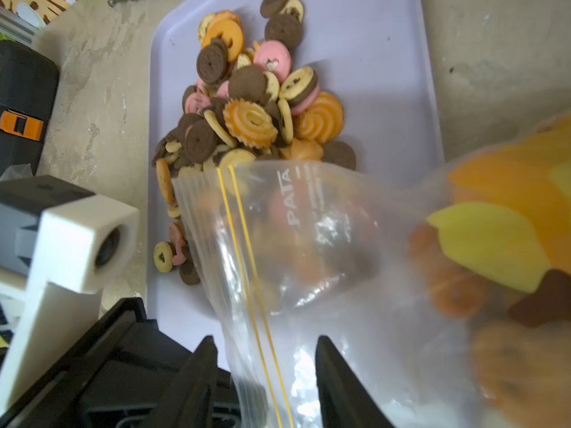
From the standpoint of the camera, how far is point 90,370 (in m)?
0.10

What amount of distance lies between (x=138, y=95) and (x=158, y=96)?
0.05 metres

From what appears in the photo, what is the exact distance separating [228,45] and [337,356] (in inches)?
9.29

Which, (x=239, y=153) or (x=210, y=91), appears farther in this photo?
(x=210, y=91)

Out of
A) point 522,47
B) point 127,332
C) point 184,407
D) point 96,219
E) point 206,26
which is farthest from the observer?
point 206,26

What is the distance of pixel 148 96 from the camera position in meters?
0.30

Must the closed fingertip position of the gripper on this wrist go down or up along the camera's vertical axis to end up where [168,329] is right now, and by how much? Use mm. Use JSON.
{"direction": "down", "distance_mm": 63}

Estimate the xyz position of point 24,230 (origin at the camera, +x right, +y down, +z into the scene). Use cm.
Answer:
(-9.3, 0.6, 7.7)

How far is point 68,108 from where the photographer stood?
0.39 metres

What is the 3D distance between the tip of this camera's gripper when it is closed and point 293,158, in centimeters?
11.8

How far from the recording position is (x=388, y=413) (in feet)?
0.46

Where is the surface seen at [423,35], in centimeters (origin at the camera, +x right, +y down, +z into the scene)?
(8.4, -10.4, 15.7)

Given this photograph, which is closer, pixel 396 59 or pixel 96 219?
pixel 96 219

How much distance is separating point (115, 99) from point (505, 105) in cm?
42.4

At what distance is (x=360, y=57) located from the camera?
18.2cm

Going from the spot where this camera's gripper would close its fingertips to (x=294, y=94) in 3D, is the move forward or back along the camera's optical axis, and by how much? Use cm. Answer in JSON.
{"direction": "forward", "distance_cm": 7.9}

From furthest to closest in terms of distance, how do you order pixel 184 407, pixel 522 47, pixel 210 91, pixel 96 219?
pixel 210 91
pixel 522 47
pixel 96 219
pixel 184 407

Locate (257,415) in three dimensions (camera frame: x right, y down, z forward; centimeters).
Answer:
(-1.4, 9.2, 11.7)

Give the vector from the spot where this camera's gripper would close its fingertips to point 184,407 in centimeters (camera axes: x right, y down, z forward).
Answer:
(-1.8, -0.3, -3.5)

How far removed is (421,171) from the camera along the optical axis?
161 mm

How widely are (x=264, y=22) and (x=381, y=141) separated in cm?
15.4

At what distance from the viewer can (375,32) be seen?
17.9 cm

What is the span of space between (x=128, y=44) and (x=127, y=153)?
0.15 metres

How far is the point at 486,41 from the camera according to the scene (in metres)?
0.16

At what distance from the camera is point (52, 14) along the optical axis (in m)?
0.49

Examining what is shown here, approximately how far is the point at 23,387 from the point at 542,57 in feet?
0.96
